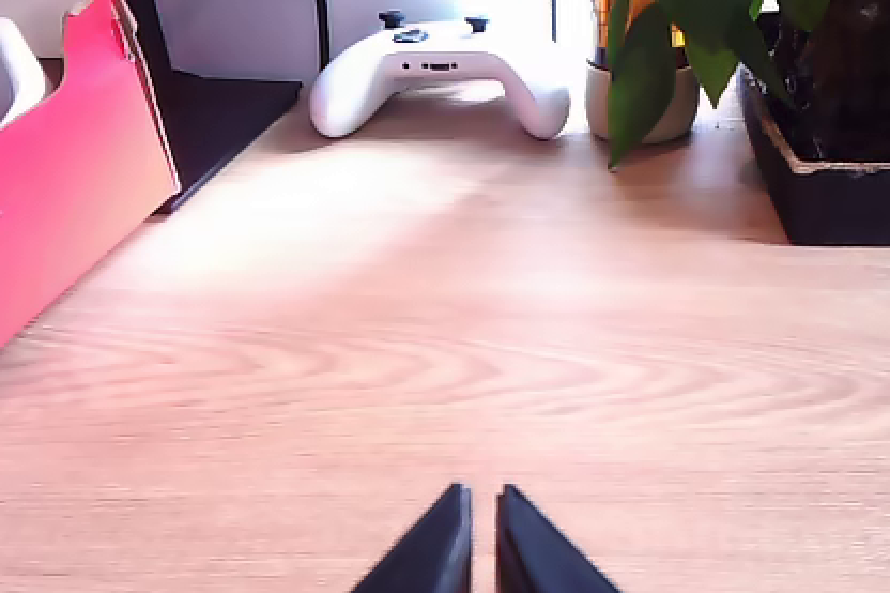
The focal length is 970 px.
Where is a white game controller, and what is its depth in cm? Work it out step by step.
Location: (399, 58)
Opposite edges: (322, 74), (559, 76)
Size in pixels = √((559 − 322)² + (76 − 74)²) = 237 px
Real size ≈ 14.4 cm
Distance from the camera = focal length × real size / size in pixels = 970 × 14.4 / 237 = 58.9 cm
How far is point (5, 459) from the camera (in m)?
0.36
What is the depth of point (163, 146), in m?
0.50
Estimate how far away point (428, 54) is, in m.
0.58
